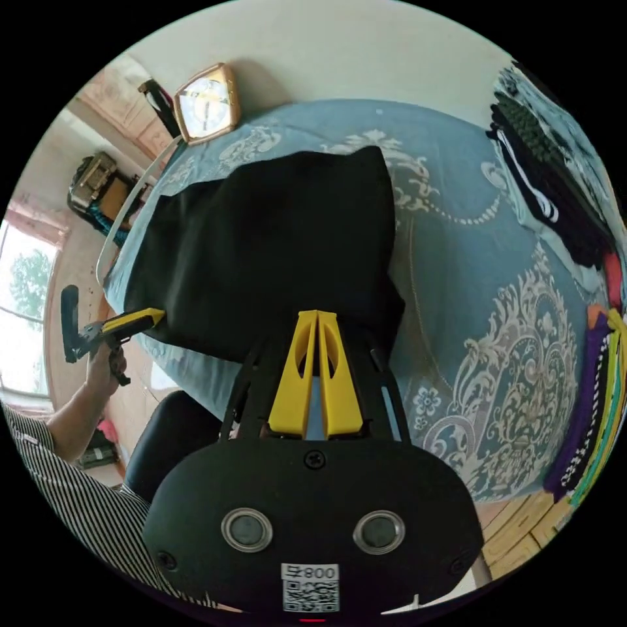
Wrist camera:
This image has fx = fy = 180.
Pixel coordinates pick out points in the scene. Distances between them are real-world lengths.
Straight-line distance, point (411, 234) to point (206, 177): 83 centimetres.
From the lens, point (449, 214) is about 30 centimetres away.
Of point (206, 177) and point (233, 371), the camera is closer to point (233, 371).
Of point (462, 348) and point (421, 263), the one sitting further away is point (421, 263).
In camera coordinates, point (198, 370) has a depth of 36 centimetres.
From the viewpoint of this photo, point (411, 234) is 32 centimetres away.
